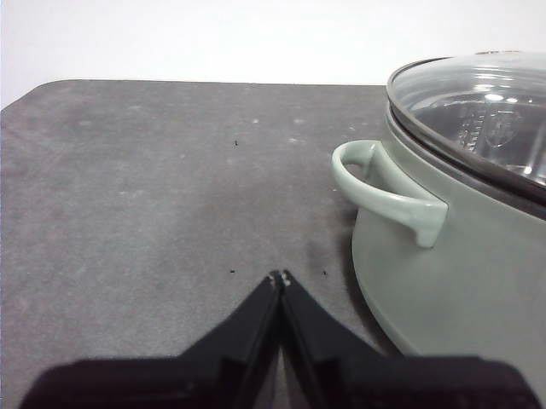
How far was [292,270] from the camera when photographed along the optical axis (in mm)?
311

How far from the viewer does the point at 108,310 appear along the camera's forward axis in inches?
10.65

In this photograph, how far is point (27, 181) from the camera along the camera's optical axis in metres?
0.408

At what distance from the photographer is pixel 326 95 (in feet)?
2.304

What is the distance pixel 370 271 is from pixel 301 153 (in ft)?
0.896

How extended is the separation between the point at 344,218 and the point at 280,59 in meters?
0.454

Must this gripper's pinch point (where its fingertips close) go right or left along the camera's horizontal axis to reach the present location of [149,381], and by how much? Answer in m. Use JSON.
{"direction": "left", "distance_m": 0.018}

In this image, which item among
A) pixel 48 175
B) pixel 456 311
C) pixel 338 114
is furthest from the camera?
pixel 338 114

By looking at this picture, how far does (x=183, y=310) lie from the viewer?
273 mm

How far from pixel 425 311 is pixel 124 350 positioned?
0.182m

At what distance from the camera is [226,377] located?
0.059 meters

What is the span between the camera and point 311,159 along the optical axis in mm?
480

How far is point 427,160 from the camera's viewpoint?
18.3cm

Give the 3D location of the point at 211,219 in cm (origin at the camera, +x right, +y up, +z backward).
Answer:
(-6.5, -1.4, -36.6)

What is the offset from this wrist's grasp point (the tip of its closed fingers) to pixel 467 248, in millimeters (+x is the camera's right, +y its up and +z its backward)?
(83, 8, -38)

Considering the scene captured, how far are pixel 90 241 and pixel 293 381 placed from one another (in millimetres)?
282

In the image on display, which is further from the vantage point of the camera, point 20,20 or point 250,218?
point 20,20

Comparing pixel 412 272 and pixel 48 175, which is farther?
pixel 48 175

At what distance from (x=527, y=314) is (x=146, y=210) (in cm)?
31.6

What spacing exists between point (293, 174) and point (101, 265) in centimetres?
22.7

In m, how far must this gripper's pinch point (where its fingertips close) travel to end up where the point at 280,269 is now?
0.181

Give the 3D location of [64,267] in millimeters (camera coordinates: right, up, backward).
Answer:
(-168, -48, -304)

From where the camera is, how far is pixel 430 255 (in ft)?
0.617

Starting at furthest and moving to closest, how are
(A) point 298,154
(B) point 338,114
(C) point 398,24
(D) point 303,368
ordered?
(C) point 398,24
(B) point 338,114
(A) point 298,154
(D) point 303,368

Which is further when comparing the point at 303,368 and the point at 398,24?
the point at 398,24

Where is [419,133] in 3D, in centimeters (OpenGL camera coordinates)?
(6.7, 3.5, -18.7)

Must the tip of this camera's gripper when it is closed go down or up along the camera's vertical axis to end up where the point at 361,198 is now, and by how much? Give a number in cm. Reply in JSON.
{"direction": "up", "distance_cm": 3.0}
